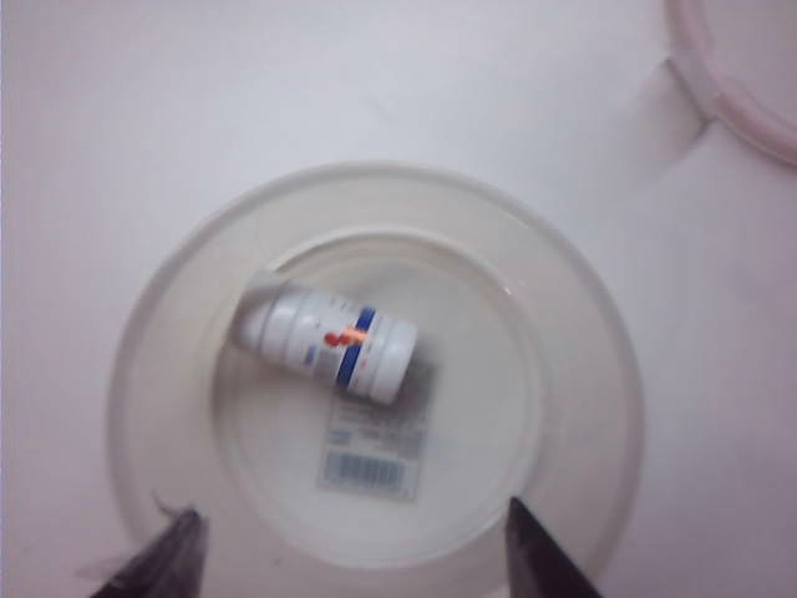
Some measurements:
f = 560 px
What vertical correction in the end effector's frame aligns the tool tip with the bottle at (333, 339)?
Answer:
Go 1 inch down.
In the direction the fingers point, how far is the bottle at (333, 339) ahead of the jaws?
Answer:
4 inches from the fingertips.
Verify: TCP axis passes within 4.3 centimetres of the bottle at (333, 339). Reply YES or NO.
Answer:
YES.
